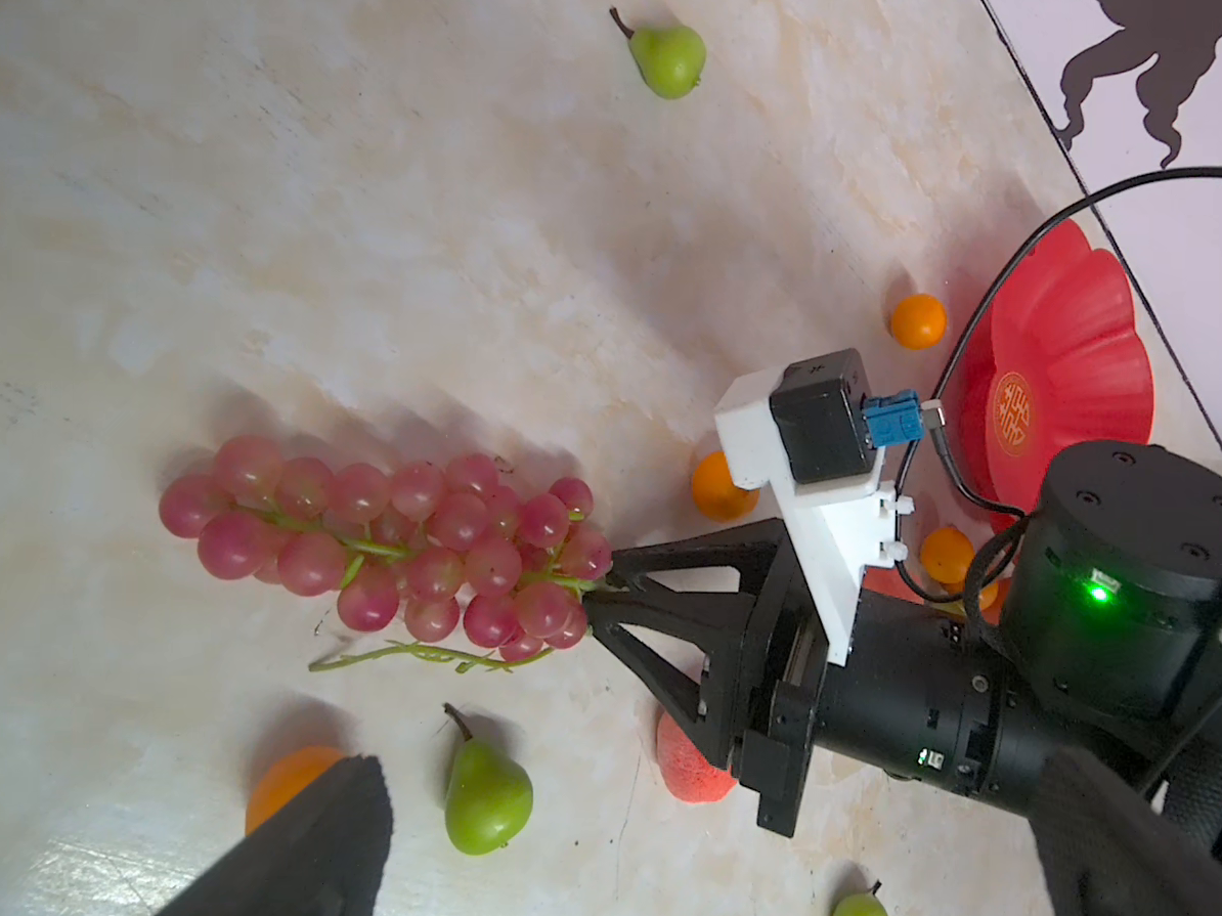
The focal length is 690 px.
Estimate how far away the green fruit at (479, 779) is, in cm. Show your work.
Actual size ≈ 2.8 cm
Edge pixels: (450, 780), (529, 778)
Size in the image = √((529 - 450)² + (780 - 778)²) = 79 px
Depth = focal length × actual size / size in the image = 690 × 2.8 / 79 = 24.5 cm
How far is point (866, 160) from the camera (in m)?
0.425
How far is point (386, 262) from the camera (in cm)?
25.4
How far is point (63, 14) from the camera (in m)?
0.201
